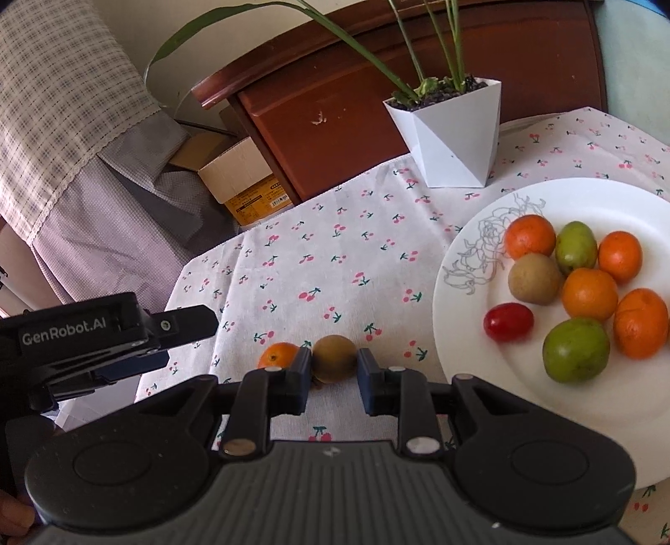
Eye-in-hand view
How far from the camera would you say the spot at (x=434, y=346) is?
6.3 inches
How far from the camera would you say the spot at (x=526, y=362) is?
4.9 inches
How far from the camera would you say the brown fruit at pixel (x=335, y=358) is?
5.4 inches
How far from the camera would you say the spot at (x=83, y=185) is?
13.4 inches
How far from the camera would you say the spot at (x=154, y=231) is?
16.2 inches
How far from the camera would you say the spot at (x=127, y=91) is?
14.4 inches
